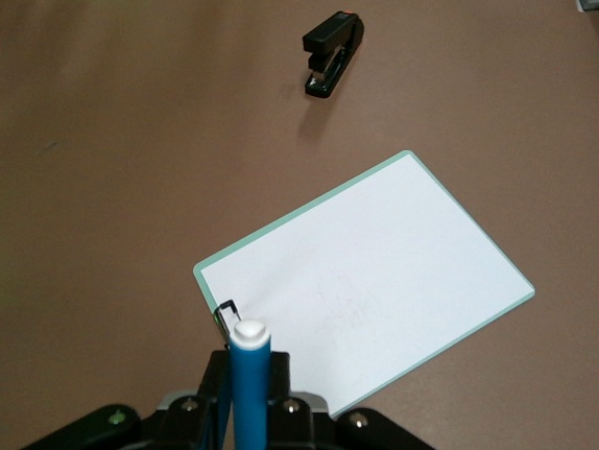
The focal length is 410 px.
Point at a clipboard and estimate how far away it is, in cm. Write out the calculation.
Location: (379, 274)
Opposite edges: (313, 200), (412, 367)
Apparent size = sqrt((412 - 313)**2 + (367 - 200)**2) = 194 px
True size ~ 21.9 cm
Depth = focal length * true size / apparent size = 410 * 21.9 / 194 = 46.3 cm
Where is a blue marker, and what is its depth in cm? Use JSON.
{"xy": [249, 336], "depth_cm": 14.1}
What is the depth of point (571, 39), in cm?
55.2
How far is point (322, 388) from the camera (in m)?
0.40
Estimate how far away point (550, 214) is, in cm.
44.8
